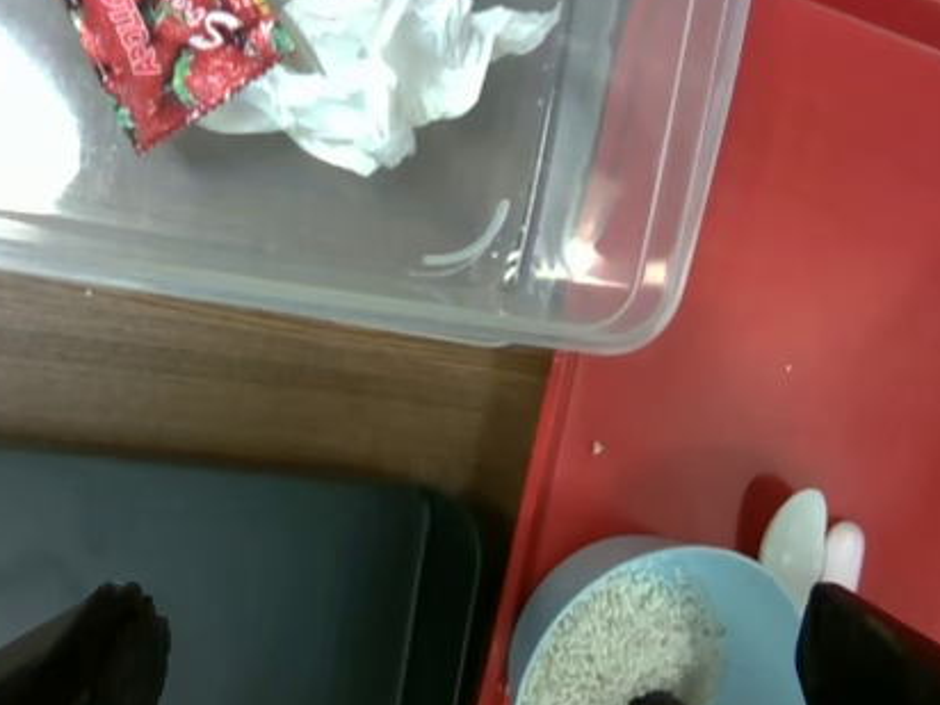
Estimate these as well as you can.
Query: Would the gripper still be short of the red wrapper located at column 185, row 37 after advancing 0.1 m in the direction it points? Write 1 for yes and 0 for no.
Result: 1
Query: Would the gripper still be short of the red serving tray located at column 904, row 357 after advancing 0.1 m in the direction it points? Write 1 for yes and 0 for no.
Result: 1
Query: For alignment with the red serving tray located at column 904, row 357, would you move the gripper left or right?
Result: Right!
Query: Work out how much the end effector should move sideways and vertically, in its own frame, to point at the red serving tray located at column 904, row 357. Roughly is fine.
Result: It's 0.19 m to the right and 0.07 m down in the gripper's frame.
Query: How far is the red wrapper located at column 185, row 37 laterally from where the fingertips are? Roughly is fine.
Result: Just about 0.08 m to the left.
